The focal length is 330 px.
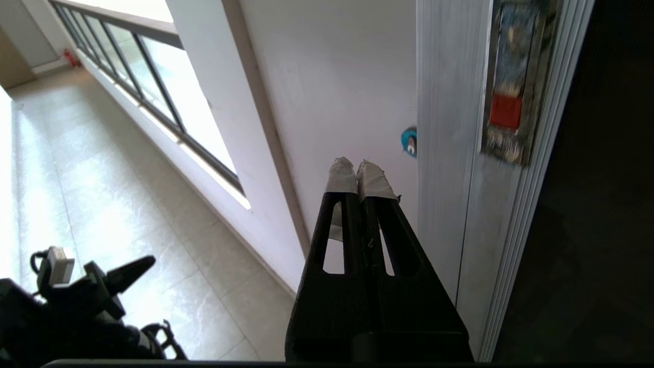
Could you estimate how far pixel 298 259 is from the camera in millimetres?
1253

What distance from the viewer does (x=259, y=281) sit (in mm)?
1862

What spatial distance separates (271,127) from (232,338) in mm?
1229

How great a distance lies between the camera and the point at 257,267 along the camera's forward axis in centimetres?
194.5

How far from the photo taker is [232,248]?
82.68 inches

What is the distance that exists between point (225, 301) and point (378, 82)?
1.66 meters

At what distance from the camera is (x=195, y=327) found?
1728 mm

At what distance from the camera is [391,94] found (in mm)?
492

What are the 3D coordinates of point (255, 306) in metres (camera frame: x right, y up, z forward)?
(-0.381, -0.648, 1.744)

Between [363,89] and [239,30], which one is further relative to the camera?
[239,30]

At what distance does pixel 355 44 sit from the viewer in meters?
0.50

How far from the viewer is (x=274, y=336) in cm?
159.3

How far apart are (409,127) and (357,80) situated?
0.382ft

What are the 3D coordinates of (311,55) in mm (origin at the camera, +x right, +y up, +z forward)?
(-29, 232, 595)

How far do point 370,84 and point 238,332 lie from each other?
1.54 meters

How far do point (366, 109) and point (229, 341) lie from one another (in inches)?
59.27

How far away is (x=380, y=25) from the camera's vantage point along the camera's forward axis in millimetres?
441

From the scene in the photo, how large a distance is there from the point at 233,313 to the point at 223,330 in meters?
0.10

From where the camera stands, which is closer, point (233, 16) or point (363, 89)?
point (363, 89)

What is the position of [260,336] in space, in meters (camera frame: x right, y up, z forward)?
(-0.327, -0.746, 1.609)
